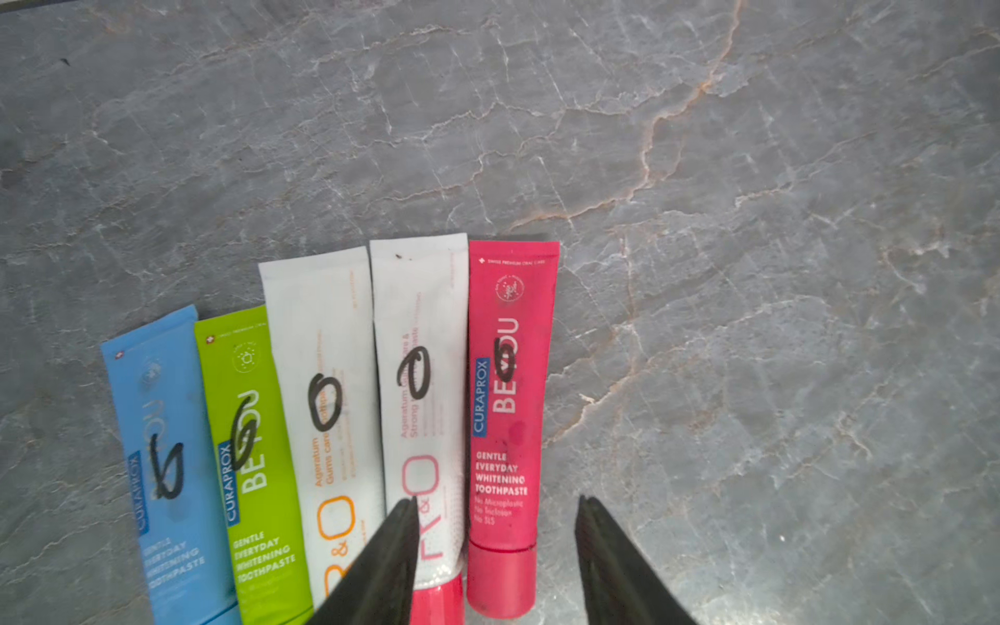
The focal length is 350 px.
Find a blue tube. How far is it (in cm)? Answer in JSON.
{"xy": [162, 389], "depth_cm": 16.1}
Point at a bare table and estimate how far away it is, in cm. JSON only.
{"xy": [758, 271], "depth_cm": 18.5}
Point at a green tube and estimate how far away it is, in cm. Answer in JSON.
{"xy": [254, 487], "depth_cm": 14.6}
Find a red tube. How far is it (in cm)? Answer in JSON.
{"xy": [511, 389], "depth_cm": 15.5}
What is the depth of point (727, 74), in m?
0.205
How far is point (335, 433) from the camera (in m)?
0.148
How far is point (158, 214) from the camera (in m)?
0.192
